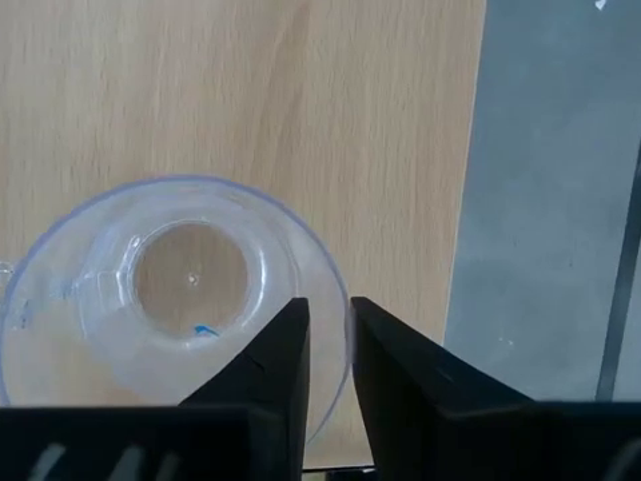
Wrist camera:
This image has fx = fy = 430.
* **the spot at (184, 118) depth from viewpoint:** 16cm
* **nearer to lens (the spot at (330, 434) / the spot at (111, 183)):** the spot at (111, 183)
* **nearer of the spot at (163, 265) and the spot at (407, 263):** the spot at (163, 265)
* **camera-to-spot at (257, 96) distance:** 16cm
* **the spot at (354, 206) range from camera:** 18cm
